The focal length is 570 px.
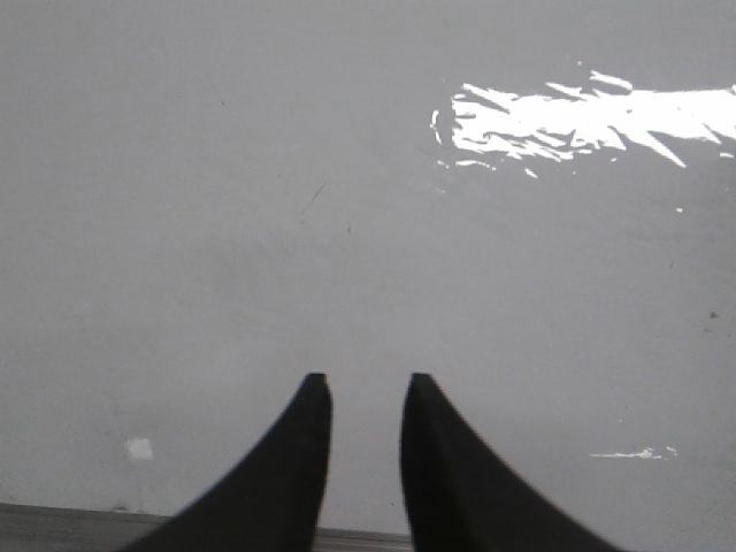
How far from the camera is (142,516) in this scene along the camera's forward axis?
0.216m

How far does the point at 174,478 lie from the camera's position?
0.218 meters

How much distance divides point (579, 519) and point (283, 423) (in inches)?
6.26

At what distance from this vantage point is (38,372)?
0.229m

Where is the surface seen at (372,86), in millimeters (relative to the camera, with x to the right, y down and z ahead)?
(1, -70, 240)

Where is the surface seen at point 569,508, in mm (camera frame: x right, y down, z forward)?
(72, 91, 205)

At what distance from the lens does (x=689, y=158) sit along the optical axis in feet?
0.733

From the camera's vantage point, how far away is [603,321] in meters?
0.215

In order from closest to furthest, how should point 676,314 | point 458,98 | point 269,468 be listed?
1. point 269,468
2. point 676,314
3. point 458,98

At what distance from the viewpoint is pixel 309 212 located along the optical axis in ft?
0.762

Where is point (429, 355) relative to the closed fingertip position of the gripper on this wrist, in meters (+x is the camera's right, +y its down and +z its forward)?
(0.024, 0.007, 0.102)

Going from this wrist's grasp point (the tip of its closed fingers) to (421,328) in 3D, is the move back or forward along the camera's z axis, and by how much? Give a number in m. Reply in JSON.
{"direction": "forward", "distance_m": 0.104}

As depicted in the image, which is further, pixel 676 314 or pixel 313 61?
pixel 313 61

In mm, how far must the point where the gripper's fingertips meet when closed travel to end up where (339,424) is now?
107

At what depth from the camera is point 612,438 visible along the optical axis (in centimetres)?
20.7

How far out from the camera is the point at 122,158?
9.54 inches

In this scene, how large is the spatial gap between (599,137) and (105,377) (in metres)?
0.219

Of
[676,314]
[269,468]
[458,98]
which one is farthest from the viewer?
[458,98]

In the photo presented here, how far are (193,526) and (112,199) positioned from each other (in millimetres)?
203

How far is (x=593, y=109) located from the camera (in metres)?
0.230

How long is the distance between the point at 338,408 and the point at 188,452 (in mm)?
60

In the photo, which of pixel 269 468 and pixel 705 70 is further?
pixel 705 70

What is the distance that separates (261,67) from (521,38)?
0.363ft

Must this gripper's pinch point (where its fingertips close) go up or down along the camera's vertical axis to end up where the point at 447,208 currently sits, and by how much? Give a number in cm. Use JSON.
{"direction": "up", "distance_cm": 5.1}

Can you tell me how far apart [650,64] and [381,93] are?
109 mm

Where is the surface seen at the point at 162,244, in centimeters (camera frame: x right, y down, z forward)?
(-8.5, -0.4, 23.5)
